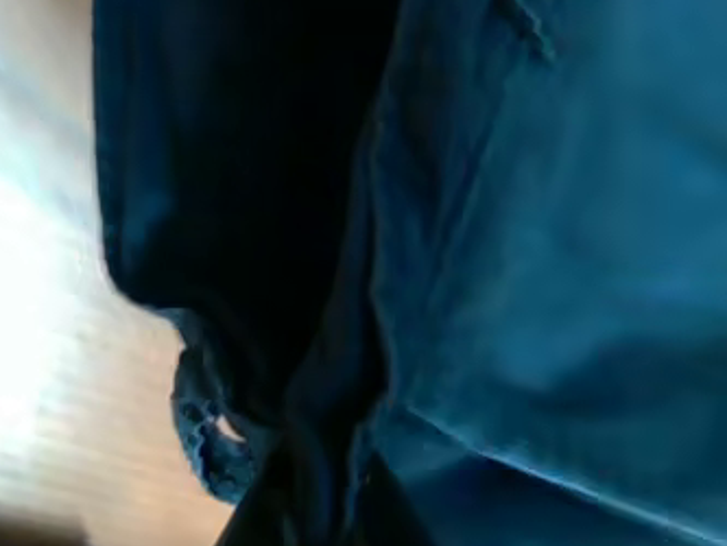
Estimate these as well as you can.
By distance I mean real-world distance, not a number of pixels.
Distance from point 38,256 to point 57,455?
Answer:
Roughly 6.5 cm.
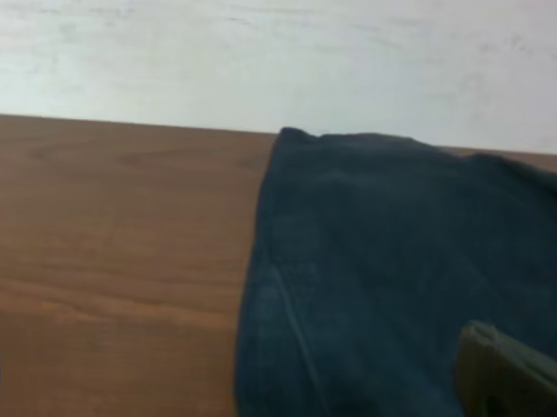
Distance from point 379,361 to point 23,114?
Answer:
Roughly 53.7 cm.
